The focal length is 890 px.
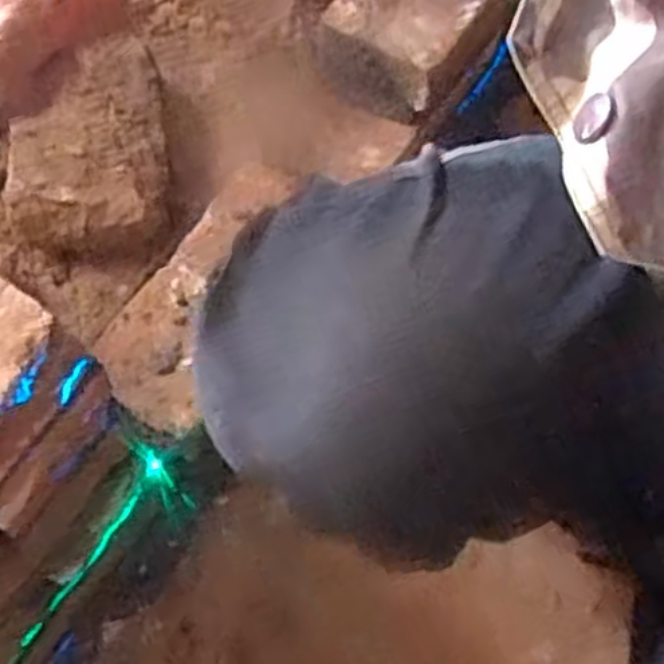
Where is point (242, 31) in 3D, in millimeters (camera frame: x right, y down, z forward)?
(-99, -324, 971)

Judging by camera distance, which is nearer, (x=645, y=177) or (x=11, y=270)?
(x=645, y=177)

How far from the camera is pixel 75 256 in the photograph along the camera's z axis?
2.687ft

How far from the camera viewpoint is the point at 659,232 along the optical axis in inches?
11.62

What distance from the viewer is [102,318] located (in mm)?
795

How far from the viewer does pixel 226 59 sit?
96.0 centimetres

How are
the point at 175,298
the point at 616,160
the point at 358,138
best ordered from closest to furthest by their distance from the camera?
the point at 616,160, the point at 175,298, the point at 358,138

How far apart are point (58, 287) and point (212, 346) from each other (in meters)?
0.516

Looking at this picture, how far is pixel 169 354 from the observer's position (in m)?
0.685

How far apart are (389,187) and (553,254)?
0.073 metres

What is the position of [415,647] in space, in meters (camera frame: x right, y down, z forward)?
(0.063, 0.245, 0.692)

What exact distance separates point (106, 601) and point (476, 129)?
57.2cm

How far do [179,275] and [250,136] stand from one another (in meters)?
0.282

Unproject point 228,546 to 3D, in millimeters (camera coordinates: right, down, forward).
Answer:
(-83, 171, 697)

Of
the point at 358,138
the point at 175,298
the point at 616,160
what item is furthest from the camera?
the point at 358,138

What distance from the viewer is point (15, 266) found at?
82.5cm

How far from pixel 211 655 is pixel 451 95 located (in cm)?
51.9

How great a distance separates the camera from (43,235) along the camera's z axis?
30.23 inches

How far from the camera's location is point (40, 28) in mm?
304

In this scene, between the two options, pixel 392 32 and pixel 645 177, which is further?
pixel 392 32

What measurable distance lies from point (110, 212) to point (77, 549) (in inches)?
12.82

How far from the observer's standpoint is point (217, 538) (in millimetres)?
699

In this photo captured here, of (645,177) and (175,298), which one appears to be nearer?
(645,177)
